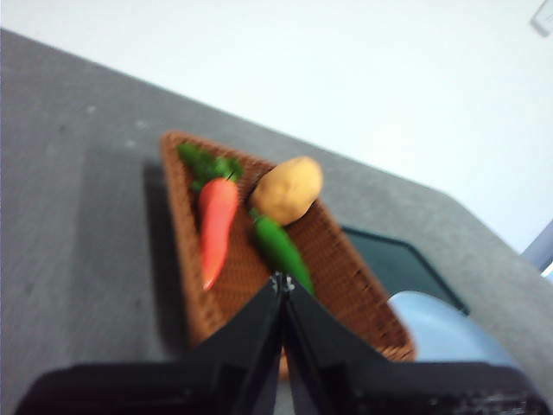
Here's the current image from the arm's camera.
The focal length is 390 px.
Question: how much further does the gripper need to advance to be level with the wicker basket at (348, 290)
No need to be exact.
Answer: Something like 21 cm.

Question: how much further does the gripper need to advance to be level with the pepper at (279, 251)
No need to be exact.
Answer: Something like 23 cm.

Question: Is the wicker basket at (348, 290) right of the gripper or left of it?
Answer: My answer: right.

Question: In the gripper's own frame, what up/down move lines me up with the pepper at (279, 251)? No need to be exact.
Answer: In the gripper's own frame, the vertical correction needed to align with the pepper at (279, 251) is 10 cm down.

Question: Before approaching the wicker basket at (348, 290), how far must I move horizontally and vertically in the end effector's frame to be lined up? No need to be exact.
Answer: Move the gripper 6 cm right and 13 cm down.

